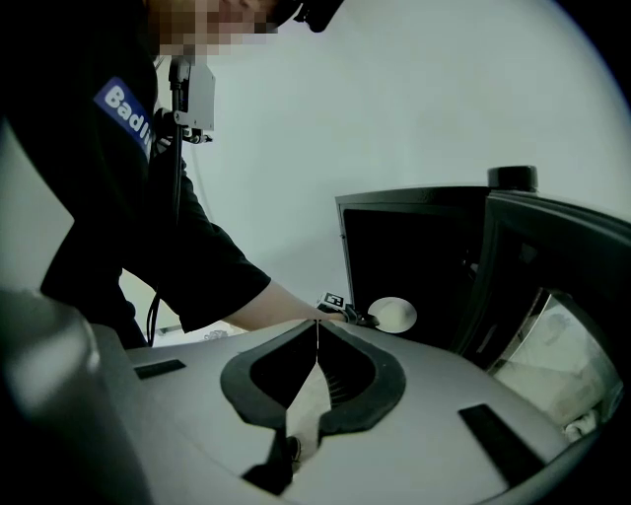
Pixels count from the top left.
Depth comparison of the surface at 309,148 and the surface at 304,284: the farther is the surface at 304,284.
As the crow flies, the surface at 245,192 to the surface at 282,258 is 13.8 inches.
The surface at 396,138 is at a depth of 22.1 inches.
